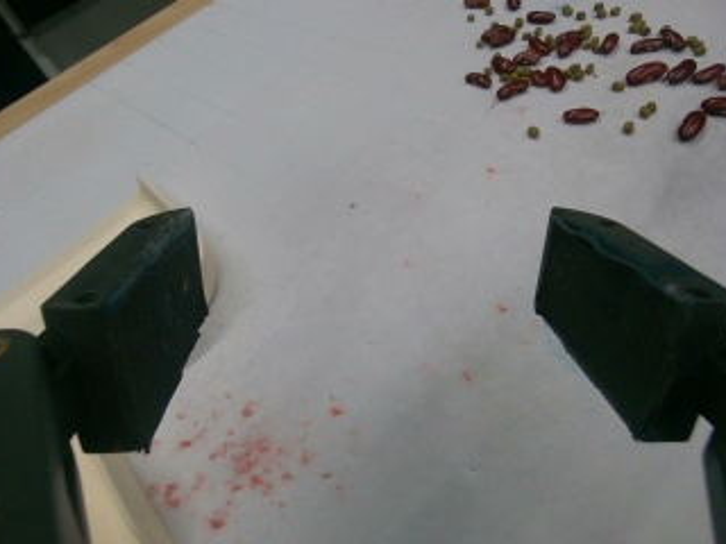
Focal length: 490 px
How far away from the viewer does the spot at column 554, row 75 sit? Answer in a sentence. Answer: The depth of the spot at column 554, row 75 is 24.5 cm.
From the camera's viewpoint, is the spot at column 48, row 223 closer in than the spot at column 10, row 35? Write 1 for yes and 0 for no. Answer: 1
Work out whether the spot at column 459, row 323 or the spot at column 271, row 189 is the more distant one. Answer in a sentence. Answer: Given the spot at column 459, row 323 and the spot at column 271, row 189, the farther one from the lens is the spot at column 271, row 189.
